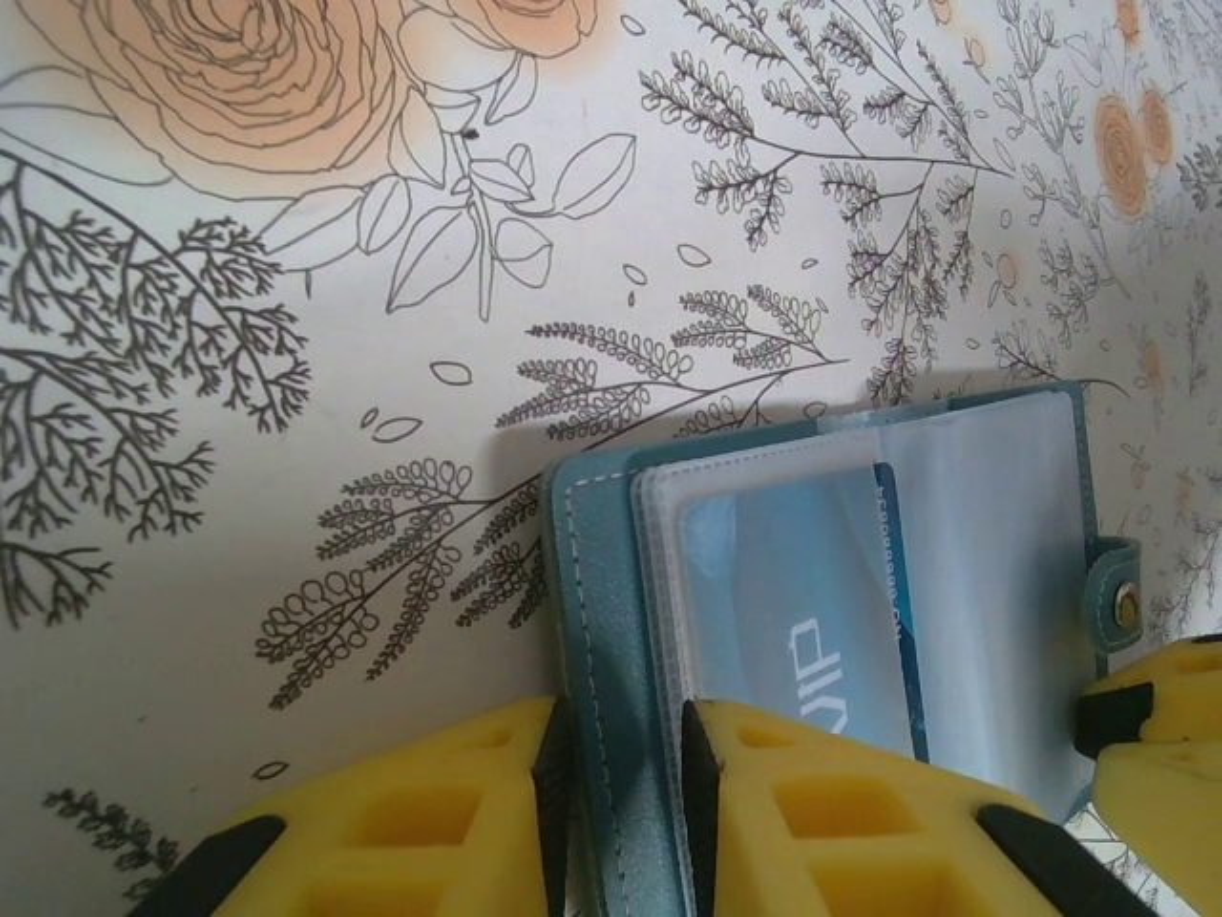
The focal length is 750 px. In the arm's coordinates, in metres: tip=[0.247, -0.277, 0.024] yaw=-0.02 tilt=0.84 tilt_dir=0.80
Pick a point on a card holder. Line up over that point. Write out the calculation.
Card holder: at (613, 673)
Spot straight below the gripper: (631, 731)
Gap right in the image ≈ -0.002 m
Gap up in the image ≈ 0.008 m
Image right, in the arm's axes = (cos(yaw), sin(yaw)) = (cos(-0.02), sin(-0.02)) = (1.000, -0.020)
Image up, in the arm's axes = (-sin(yaw), cos(yaw)) = (0.020, 1.000)
Move = gap right × image right + gap up × image up = -0.002 × (1.000, -0.020) + 0.008 × (0.020, 1.000) = (-0.002, 0.008) m
Target = tip + move = (0.247, -0.277) + (-0.002, 0.008) = (0.245, -0.269) m
Distance to move = √((-0.002)² + 0.008²) = 0.008 m
Already lined up (within 0.02 m)? 0.008 < 0.02, so yes
